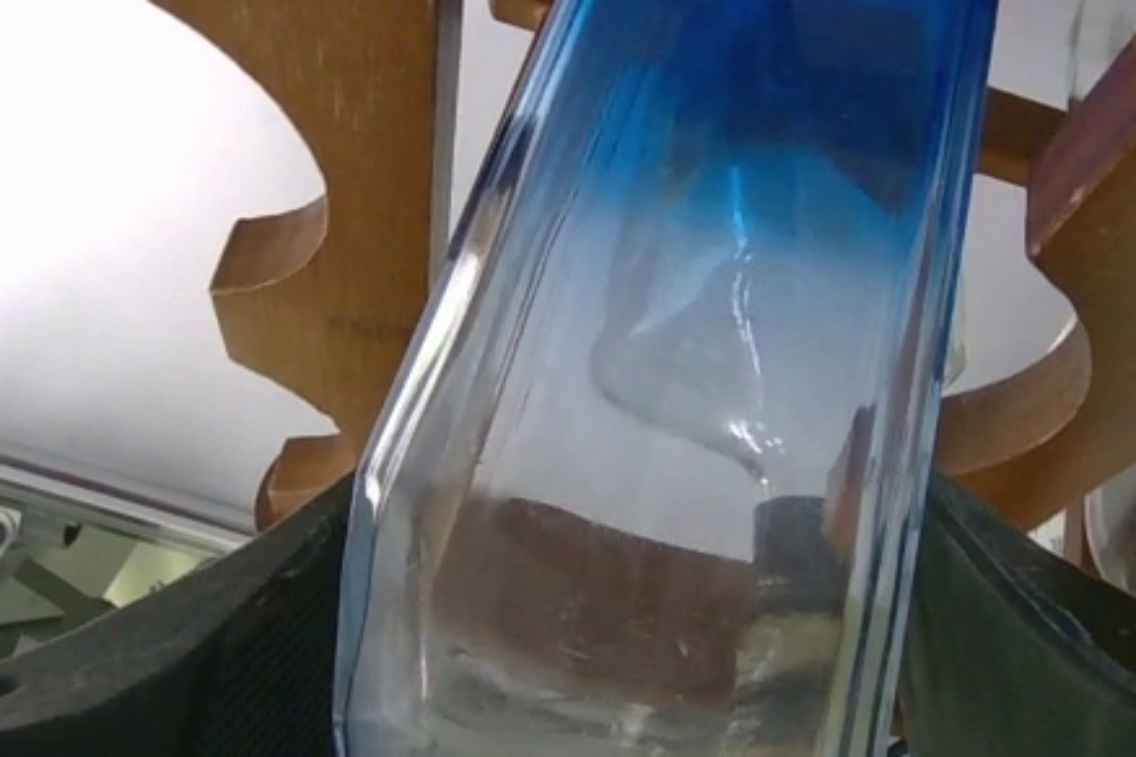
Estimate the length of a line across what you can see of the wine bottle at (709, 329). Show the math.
Actual size: about 5.8 cm
Endpoints: (434, 291), (942, 362)
Apparent size = sqrt((942 - 434)^2 + (362 - 291)^2) = 513 px
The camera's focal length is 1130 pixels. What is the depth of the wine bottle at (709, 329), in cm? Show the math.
Depth = focal length * actual size / apparent size = 1130 * 5.8 / 513 = 12.8 cm
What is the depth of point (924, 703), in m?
0.119
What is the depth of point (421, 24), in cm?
12.4
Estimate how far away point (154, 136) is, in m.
0.591
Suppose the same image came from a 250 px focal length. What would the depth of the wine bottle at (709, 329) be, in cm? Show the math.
Depth = focal length * actual size / apparent size = 250 * 5.8 / 513 = 2.8 cm
